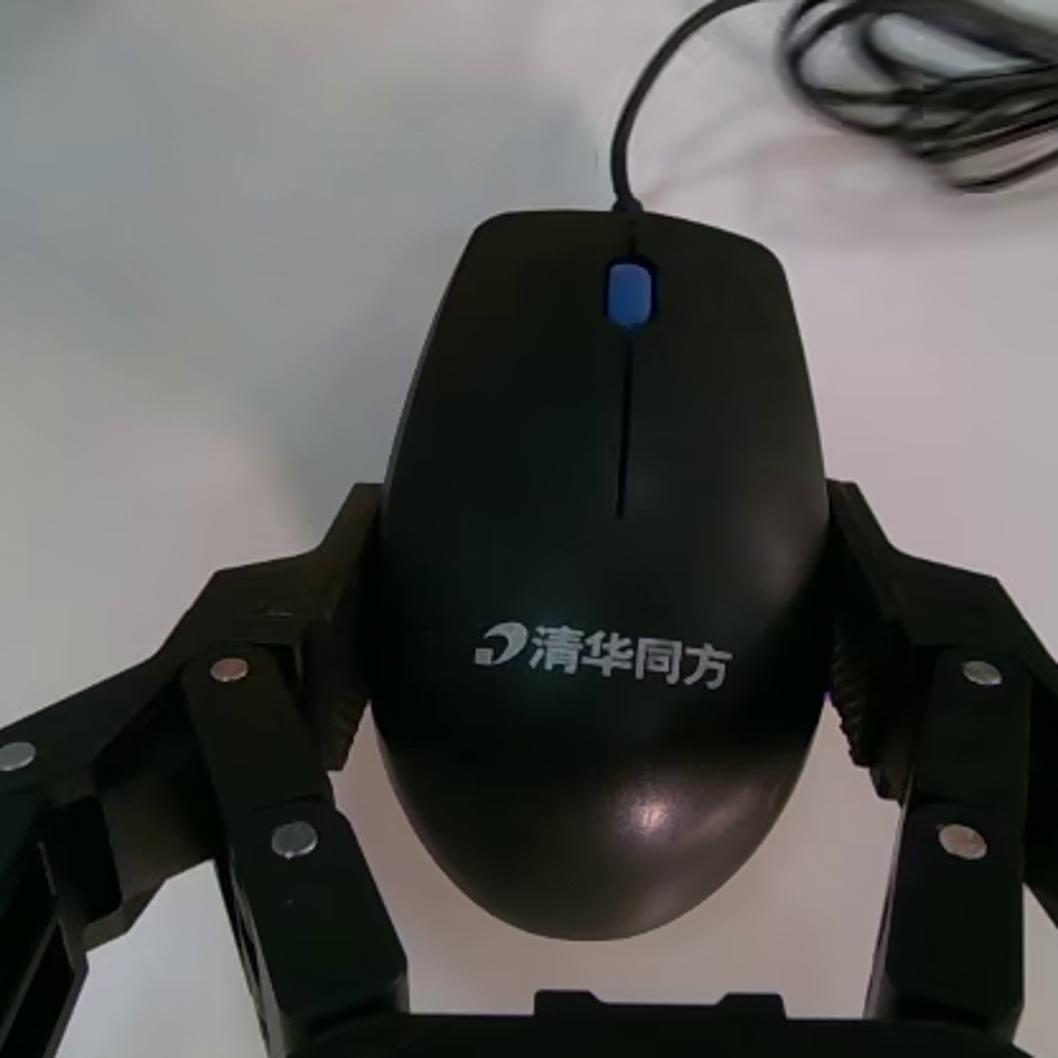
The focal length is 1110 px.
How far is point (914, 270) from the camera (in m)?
0.236
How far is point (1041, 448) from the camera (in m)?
0.220
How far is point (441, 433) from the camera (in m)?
0.141
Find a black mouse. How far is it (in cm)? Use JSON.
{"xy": [601, 624], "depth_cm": 12.4}
